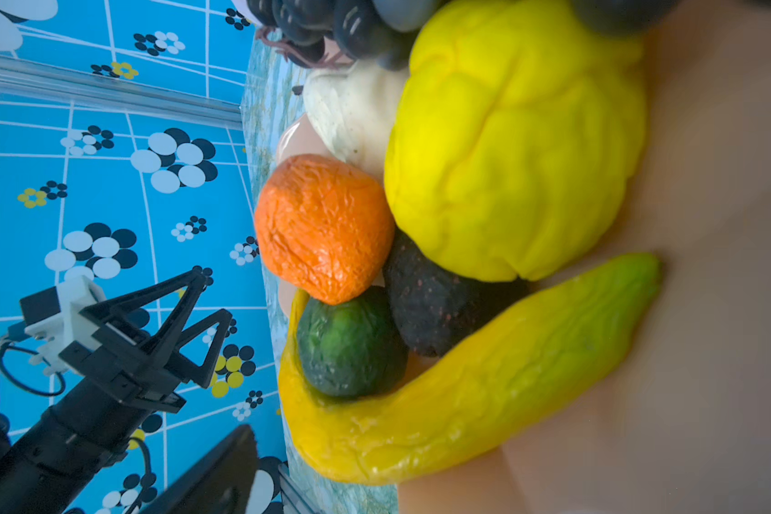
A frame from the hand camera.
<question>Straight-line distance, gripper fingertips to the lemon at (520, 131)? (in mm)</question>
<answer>around 87 mm</answer>
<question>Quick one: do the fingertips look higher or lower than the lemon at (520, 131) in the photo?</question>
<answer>lower</answer>
